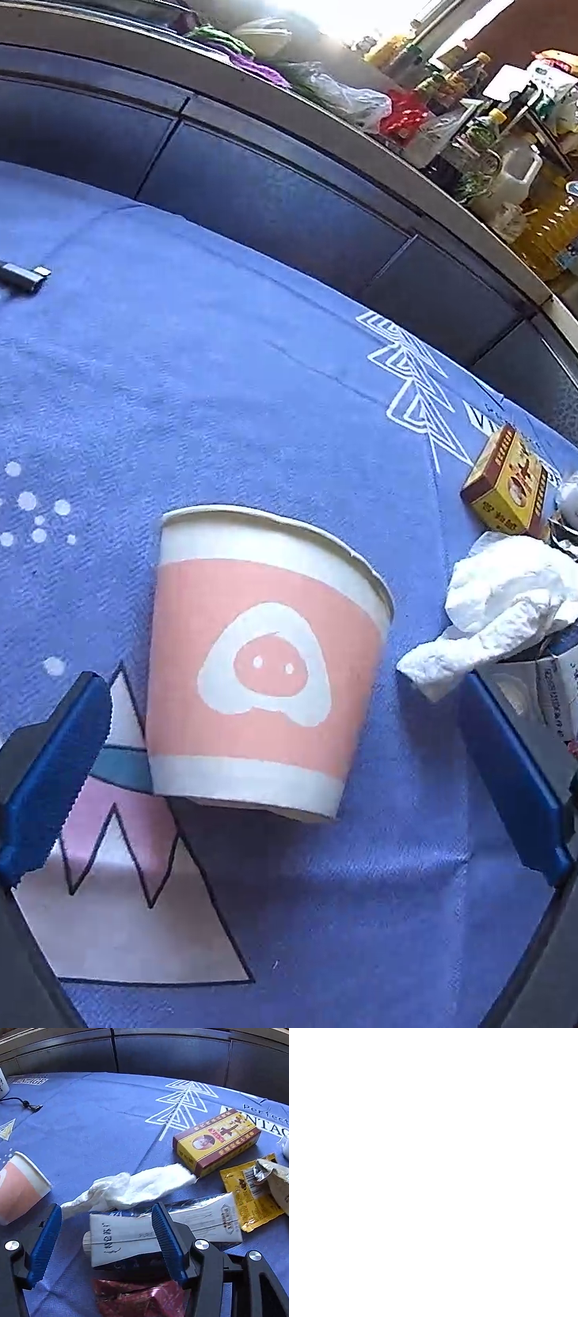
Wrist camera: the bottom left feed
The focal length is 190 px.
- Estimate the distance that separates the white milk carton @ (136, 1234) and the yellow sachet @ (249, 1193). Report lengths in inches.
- 5.7 inches.
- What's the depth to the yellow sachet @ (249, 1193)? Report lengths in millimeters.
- 203 millimeters.
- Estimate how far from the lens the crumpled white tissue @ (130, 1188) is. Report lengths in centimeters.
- 17.8 centimeters.
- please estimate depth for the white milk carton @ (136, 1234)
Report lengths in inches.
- 5.6 inches.
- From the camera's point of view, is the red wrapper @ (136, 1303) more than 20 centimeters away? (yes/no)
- No.
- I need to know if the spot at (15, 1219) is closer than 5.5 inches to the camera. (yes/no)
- No.
